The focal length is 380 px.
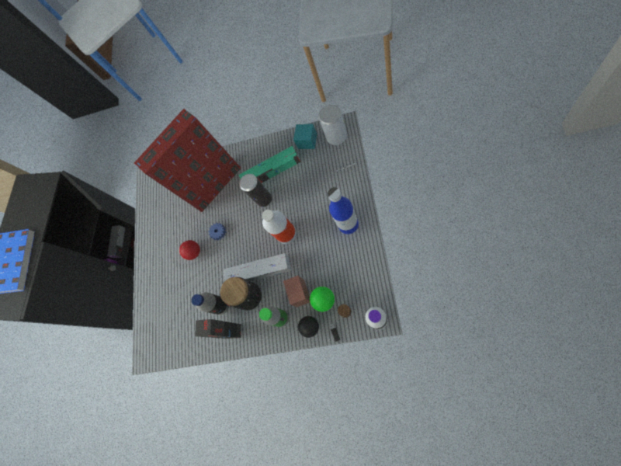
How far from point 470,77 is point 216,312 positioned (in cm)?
181.6

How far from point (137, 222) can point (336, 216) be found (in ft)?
2.379

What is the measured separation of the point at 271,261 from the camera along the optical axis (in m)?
1.071

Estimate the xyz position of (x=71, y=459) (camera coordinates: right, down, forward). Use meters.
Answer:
(-1.225, 1.158, 1.923)

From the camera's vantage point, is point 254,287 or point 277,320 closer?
point 277,320

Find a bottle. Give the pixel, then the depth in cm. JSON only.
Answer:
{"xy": [342, 211], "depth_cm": 93.3}

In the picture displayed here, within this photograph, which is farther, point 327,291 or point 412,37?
point 412,37

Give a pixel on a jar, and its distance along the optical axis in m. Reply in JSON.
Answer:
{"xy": [241, 293], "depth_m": 0.985}

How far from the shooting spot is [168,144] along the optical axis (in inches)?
38.05

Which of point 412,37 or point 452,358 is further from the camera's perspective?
point 412,37

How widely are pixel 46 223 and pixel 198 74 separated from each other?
1463 millimetres

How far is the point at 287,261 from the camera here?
1.075 metres

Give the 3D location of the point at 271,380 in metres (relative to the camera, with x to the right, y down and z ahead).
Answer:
(-0.188, 0.707, 1.798)

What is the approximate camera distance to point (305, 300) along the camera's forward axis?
1011mm

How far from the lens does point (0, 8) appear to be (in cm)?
185.5

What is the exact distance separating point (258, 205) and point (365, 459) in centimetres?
120.9

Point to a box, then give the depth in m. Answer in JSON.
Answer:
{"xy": [217, 329], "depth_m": 0.939}

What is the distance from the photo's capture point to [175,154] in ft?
3.253

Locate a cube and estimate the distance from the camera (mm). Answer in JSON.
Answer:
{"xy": [305, 136], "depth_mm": 1147}

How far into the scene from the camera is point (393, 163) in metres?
1.977

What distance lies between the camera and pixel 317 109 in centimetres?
219.2
